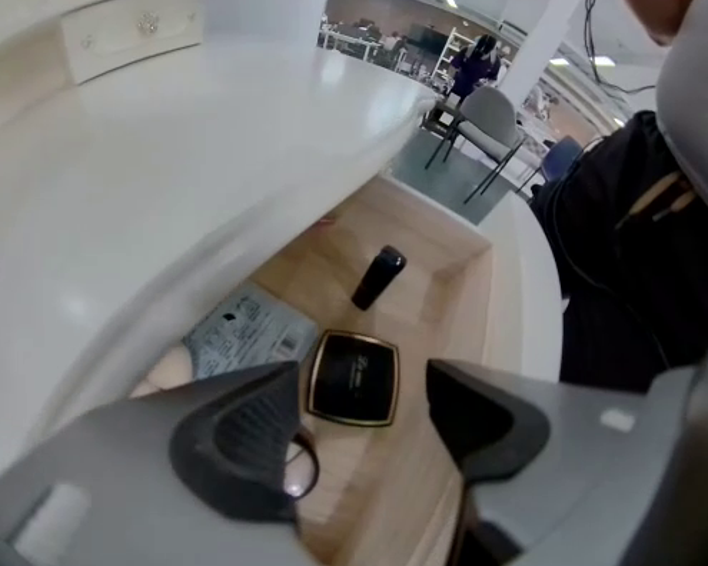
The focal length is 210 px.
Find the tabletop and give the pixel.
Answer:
(112,175)

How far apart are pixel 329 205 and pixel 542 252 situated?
7.91 inches

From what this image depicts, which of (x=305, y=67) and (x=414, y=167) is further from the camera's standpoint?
(x=414, y=167)

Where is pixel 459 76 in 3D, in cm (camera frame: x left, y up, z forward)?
(-117.7, 224.7, 158.8)

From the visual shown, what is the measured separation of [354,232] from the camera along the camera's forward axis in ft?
0.82

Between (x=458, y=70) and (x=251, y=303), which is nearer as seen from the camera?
(x=251, y=303)

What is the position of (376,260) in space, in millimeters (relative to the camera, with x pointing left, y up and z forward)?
(-17, 17, 162)

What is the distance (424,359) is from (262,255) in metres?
0.20

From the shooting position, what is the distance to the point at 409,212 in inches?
8.30

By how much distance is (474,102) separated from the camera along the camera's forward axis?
95.6 centimetres

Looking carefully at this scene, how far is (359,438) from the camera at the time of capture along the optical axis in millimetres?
168

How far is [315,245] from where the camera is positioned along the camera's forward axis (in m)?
0.24

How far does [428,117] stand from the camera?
75.60 inches

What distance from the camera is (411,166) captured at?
148.5cm

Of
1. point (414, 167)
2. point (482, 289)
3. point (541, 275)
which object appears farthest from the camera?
point (414, 167)

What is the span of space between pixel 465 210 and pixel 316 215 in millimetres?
1601

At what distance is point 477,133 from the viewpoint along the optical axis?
1.11m

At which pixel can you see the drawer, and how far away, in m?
[456,296], 0.222 m

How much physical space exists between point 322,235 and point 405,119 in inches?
5.98
